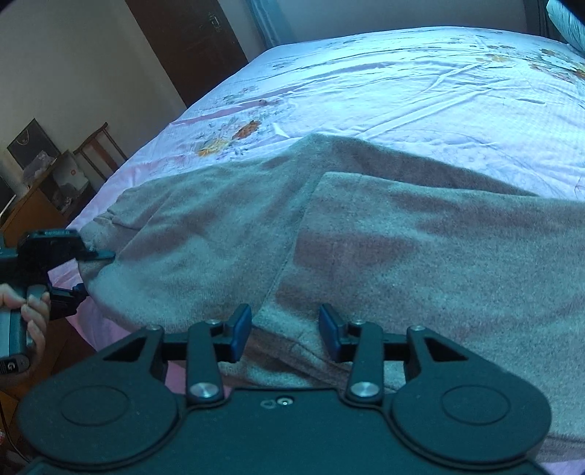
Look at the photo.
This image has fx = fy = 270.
For this image, is the spot at (175, 342) less than 5.3 inches away from the camera? Return JSON.
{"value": true}
I'd like to know how much farther the spot at (117, 95) is than the spot at (425, 385) from where the camera is. (in inches) Return JSON.
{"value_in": 63.8}
For this image, determine the depth of the spot at (75, 208). (in inches) Return JSON.
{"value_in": 54.4}
What depth does the camera see the spot at (325, 301) at in inches? Return JSON.
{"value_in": 6.5}
Depth of the spot at (498, 345) from the viewer in inches? Return JSON.
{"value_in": 4.2}
Give the depth of the spot at (454, 265) relative to the camera. (in inches) Return JSON.
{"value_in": 5.7}
Tell me how far it is between the spot at (117, 95) and the spot at (425, 385). (in inches) Return JSON.
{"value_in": 99.4}
